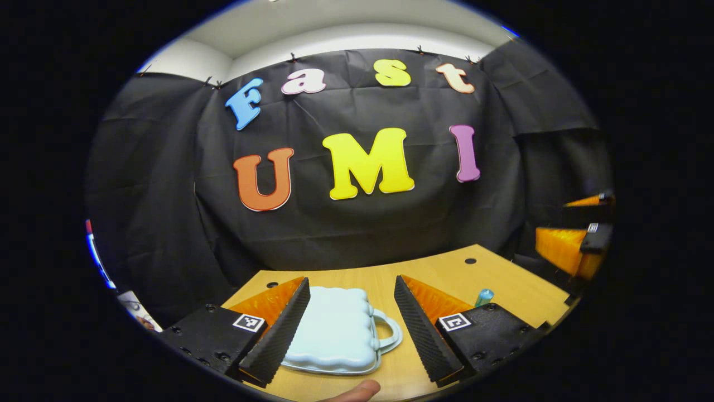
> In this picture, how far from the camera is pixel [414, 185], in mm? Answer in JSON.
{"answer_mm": 708}
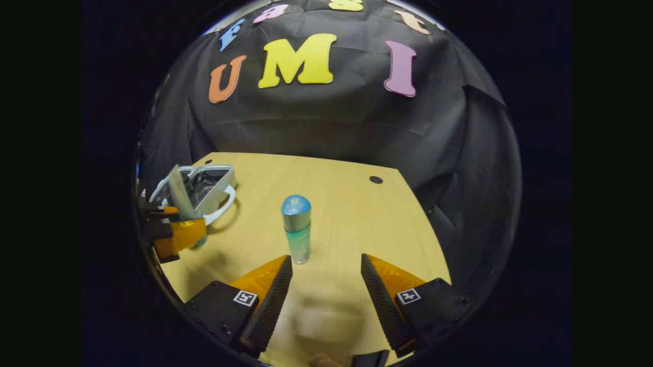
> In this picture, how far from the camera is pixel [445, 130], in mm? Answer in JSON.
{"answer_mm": 580}
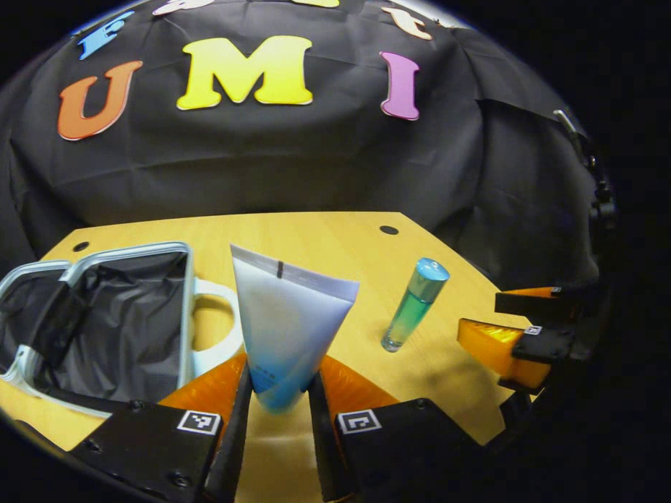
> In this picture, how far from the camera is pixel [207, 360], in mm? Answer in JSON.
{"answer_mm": 177}
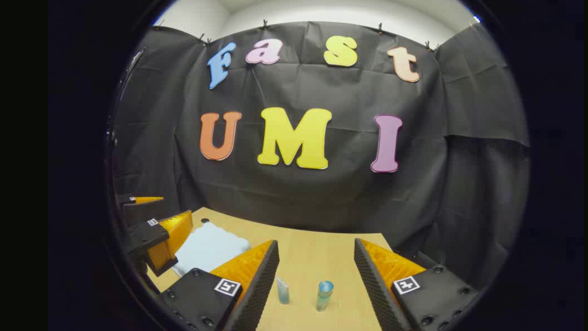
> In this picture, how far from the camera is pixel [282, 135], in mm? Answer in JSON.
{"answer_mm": 846}
